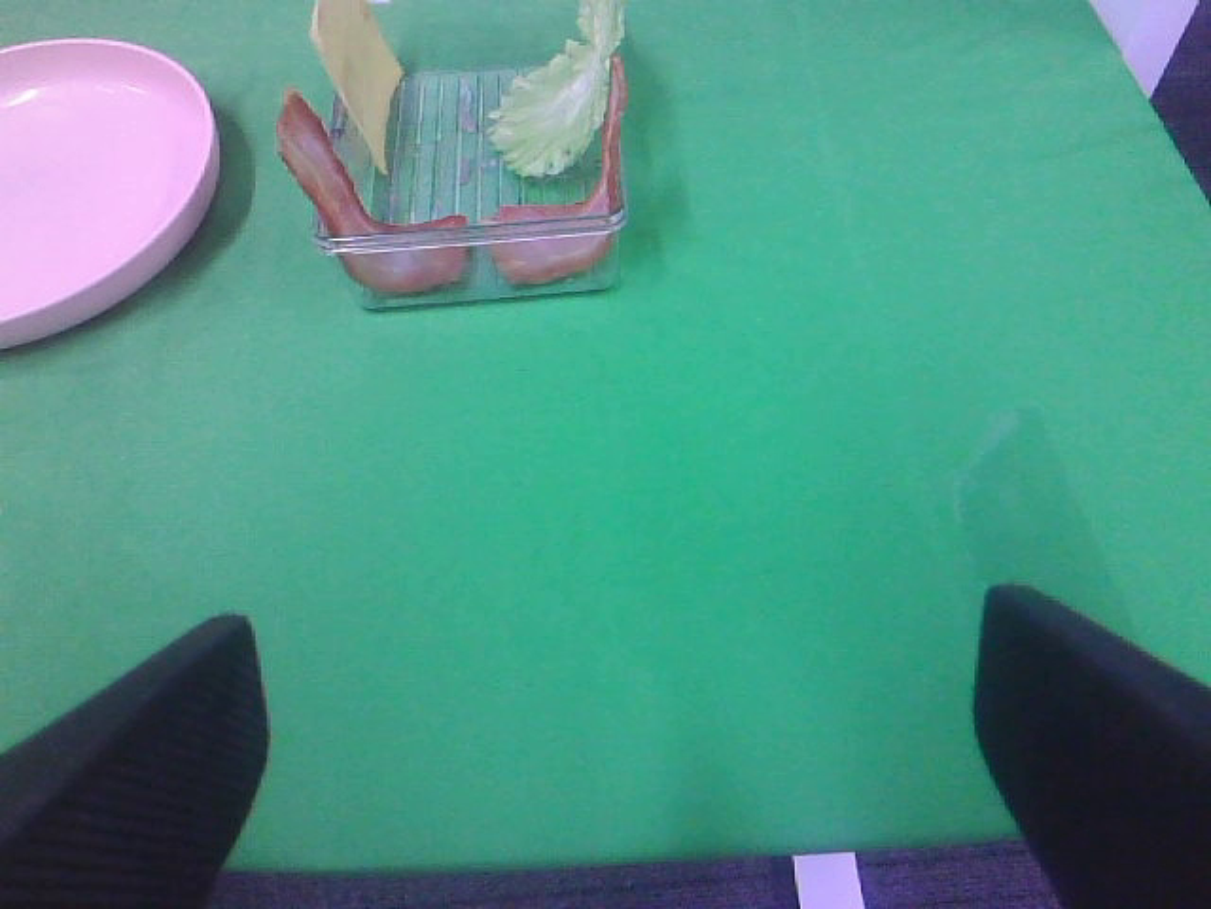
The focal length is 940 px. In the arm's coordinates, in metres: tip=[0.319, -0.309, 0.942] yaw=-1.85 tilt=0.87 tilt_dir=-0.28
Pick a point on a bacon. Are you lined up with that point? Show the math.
Bacon: pixel (305, 146)
Going straight down, the gripper lands at: (592, 836)
Offset right in the image ≈ -0.119 m
Offset up in the image ≈ 0.259 m
Image right, in the arm's axes = (cos(yaw), sin(yaw)) = (cos(-1.85), sin(-1.85)) = (-0.276, -0.961)
Image up, in the arm's axes = (-sin(yaw), cos(yaw)) = (0.961, -0.276)
Move = offset right × image right + offset up × image up = -0.119 × (-0.276, -0.961) + 0.259 × (0.961, -0.276) = (0.282, 0.043) m
New position = tip + move = (0.319, -0.309) + (0.282, 0.043) = (0.601, -0.266) m
Distance to move = √(0.282² + 0.043²) = 0.285 m
Lined up (within 0.02 m)? 0.285 ≥ 0.02, so no
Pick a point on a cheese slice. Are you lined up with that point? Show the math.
Cheese slice: pixel (364, 67)
Going straight down, the gripper lands at: (592, 836)
Offset right in the image ≈ -0.116 m
Offset up in the image ≈ 0.361 m
Image right, in the arm's axes = (cos(yaw), sin(yaw)) = (cos(-1.85), sin(-1.85)) = (-0.276, -0.961)
Image up, in the arm's axes = (-sin(yaw), cos(yaw)) = (0.961, -0.276)
Move = offset right × image right + offset up × image up = -0.116 × (-0.276, -0.961) + 0.361 × (0.961, -0.276) = (0.379, 0.012) m
New position = tip + move = (0.319, -0.309) + (0.379, 0.012) = (0.698, -0.297) m
Distance to move = √(0.379² + 0.012²) = 0.379 m
Lined up (within 0.02 m)? 0.379 ≥ 0.02, so no
